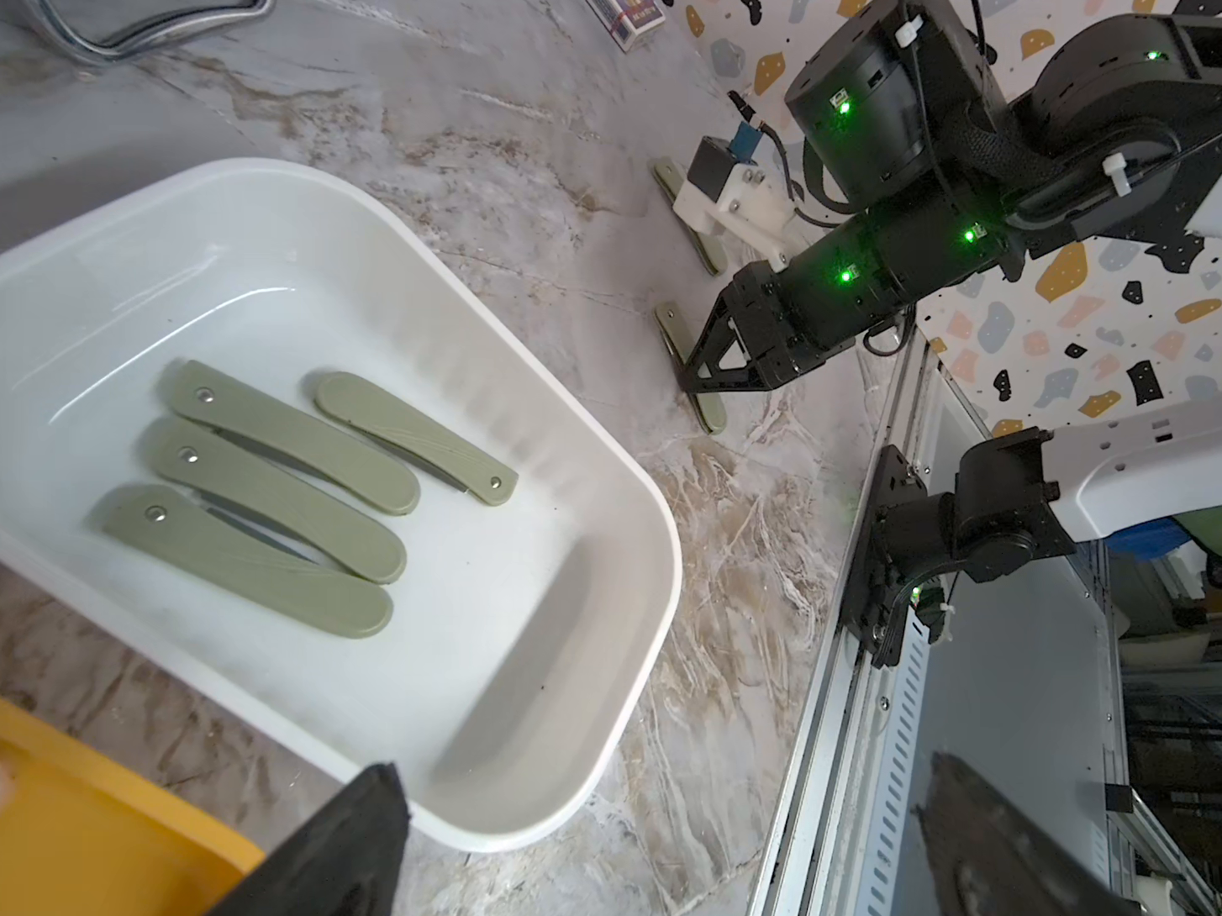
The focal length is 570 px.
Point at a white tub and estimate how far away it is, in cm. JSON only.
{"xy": [250, 266], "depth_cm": 23.3}
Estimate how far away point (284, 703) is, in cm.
21.5
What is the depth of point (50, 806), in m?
0.173
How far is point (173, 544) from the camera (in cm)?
20.2
